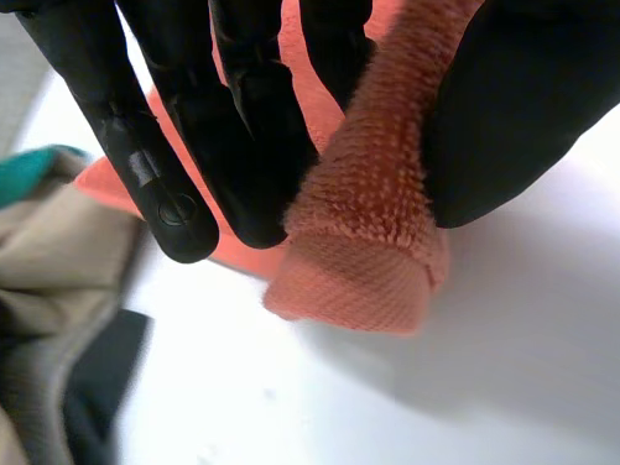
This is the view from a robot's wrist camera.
Depth to the spot at pixel (144, 458), please. Use a full sentence. The estimated depth of the spot at pixel (144, 458) from the camera is 19 centimetres.
What is the true 3D distance from the spot at pixel (387, 386) to the spot at pixel (604, 434)? Use a full sentence. Taking depth into account, the spot at pixel (387, 386) and the spot at pixel (604, 434) are 6 centimetres apart.
How distant is the spot at pixel (572, 452) from the spot at pixel (24, 250)? Use a full sentence. A straight line from the spot at pixel (24, 250) to the spot at pixel (572, 452) would be 23 centimetres long.
Work out how far the spot at pixel (604, 434) is from the camera's viewpoint. Use a full sentence. In camera coordinates, the spot at pixel (604, 434) has a depth of 12 centimetres.
depth from camera for the spot at pixel (572, 452)
Use a full sentence. The camera sees the spot at pixel (572, 452) at a depth of 12 centimetres.
Tell me the distance from the viewpoint to the spot at pixel (24, 250). Use a full sentence. From the viewpoint of this photo, the spot at pixel (24, 250) is 22 centimetres away.
Is the spot at pixel (482, 377) out past 6.5 centimetres from the camera? Yes or no? Yes.
Tell me how far into the scene the spot at pixel (387, 386) sits, measured from the camera. Use a full sentence. As far as I can tell, the spot at pixel (387, 386) is 16 centimetres from the camera.
